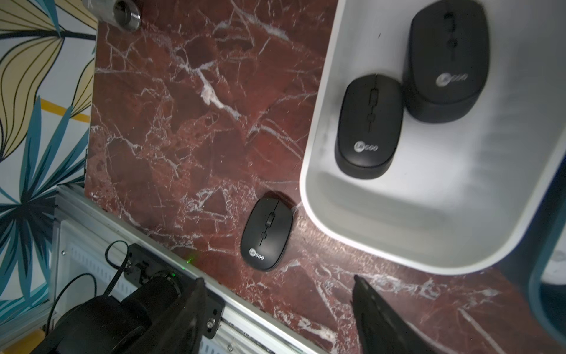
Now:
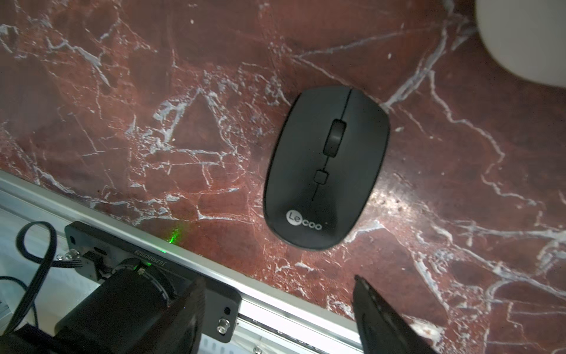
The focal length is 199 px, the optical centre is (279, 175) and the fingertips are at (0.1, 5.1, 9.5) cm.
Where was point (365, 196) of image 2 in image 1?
[283, 246]
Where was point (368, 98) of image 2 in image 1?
[286, 204]
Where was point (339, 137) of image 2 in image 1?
[272, 219]
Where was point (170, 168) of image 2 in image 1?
[198, 220]
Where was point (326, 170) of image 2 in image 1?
[265, 232]
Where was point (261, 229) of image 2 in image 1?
[240, 259]
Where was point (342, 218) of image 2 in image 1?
[273, 255]
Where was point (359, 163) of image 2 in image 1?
[279, 231]
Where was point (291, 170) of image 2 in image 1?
[252, 230]
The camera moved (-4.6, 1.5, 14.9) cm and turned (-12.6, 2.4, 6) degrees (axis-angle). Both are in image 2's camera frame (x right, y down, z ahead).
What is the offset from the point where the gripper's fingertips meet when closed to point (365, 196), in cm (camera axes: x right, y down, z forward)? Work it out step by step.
In image 1: (283, 246)
Lens distortion: small
Without the rotation = (283, 246) rotated by (12.6, -2.4, -6) degrees = (279, 199)
Disparity in x = 279 - 365 = -86 px
Pixels from centre = 279 - 279 = 0 px
Depth = (focal length · move right - pixels from centre · move ahead) / disparity = (199 · (-4.6) - 0 · 14.9) / (-86) = (-915.4 - 0) / (-86) = -915.4 / (-86) = 10.6 cm
Right of the camera = (x - centre x) · depth / focal length = (365 - 279) · 10.6 / 199 = 4.6 cm
Down from the camera = (y - centre y) · depth / focal length = (196 - 175) · 10.6 / 199 = 1.1 cm
Offset = (right, down, depth) - fingertips = (4.6, 1.1, 10.6) - (0.1, 5.1, 9.5) = (4.5, -4.0, 1.1) cm
Between the fingers? no
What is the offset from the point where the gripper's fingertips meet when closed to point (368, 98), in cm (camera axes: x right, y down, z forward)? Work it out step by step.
In image 1: (286, 204)
Lens distortion: small
Without the rotation = (286, 204) rotated by (12.6, -2.4, -6) degrees = (278, 160)
Disparity in x = 278 - 368 = -90 px
Pixels from centre = 278 - 279 = -1 px
Depth = (focal length · move right - pixels from centre · move ahead) / disparity = (199 · (-4.6) - (-1) · 14.9) / (-90) = (-915.4 - (-14.9)) / (-90) = -900.5 / (-90) = 10.0 cm
Right of the camera ≈ 4.5 cm
Down from the camera ≈ -3.6 cm
Offset = (right, down, depth) - fingertips = (4.5, -3.6, 10.0) - (0.1, 5.1, 9.5) = (4.4, -8.7, 0.5) cm
Between the fingers? no
